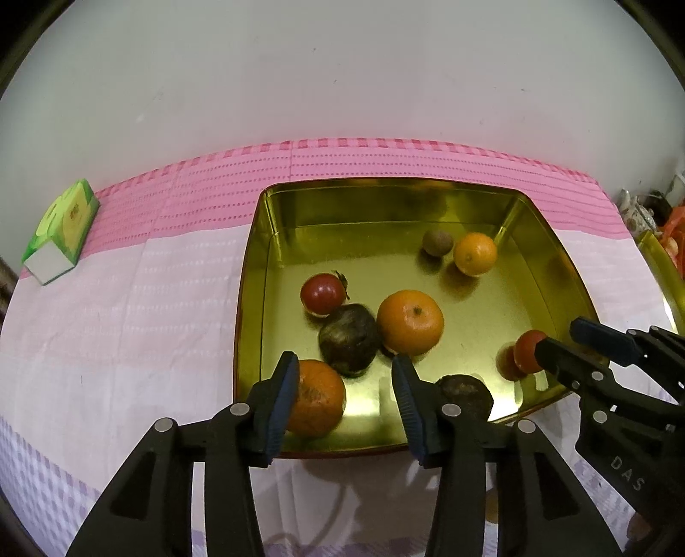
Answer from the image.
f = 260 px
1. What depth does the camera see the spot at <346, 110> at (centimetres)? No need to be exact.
28cm
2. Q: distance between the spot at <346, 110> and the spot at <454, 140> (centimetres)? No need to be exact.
16cm
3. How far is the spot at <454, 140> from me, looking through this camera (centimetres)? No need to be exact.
31cm
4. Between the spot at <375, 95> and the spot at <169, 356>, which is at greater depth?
the spot at <375, 95>
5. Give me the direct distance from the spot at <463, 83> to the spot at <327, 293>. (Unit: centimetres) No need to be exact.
33cm
